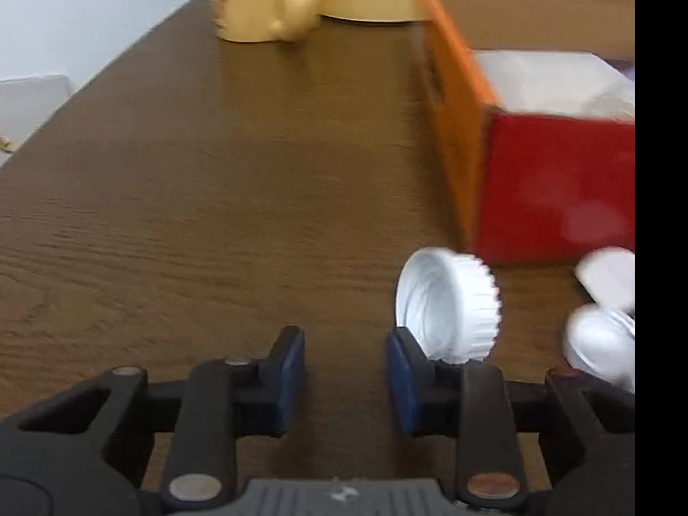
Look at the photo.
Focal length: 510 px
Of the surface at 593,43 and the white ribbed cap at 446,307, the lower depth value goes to the white ribbed cap at 446,307.
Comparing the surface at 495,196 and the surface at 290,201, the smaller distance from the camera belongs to the surface at 495,196.
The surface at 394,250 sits 21.2 cm from the camera.
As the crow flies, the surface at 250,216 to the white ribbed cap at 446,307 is 11.8 cm.
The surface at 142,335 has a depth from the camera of 18.9 cm.
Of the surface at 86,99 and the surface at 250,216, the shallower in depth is the surface at 250,216.
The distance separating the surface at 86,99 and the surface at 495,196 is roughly 31.7 cm.
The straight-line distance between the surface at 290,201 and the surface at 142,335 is 9.6 cm.
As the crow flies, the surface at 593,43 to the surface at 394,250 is 27.3 cm.
